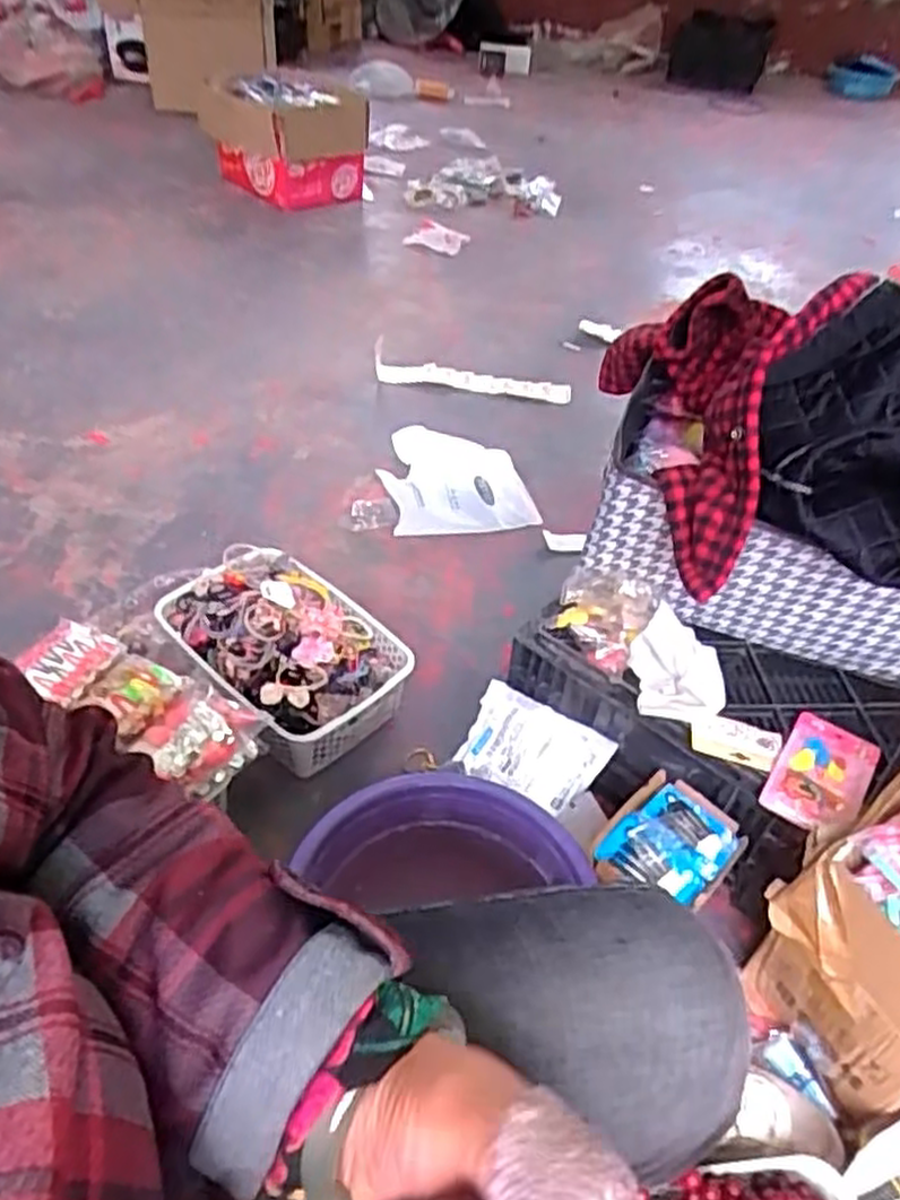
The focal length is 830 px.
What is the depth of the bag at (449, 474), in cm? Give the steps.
Edges: (381, 483), (524, 484)
True size ≈ 23.9 cm
Apparent size = √((524 - 381)² + (484 - 483)²) = 143 px
Distance = focal length · true size / apparent size = 830 · 23.9 / 143 = 138.7 cm
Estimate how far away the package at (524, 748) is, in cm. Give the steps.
Edges: (480, 699), (605, 766)
True size ≈ 15.7 cm
Apparent size = √((605 - 480)² + (766 - 699)²) = 142 px
Distance = focal length · true size / apparent size = 830 · 15.7 / 142 = 91.8 cm
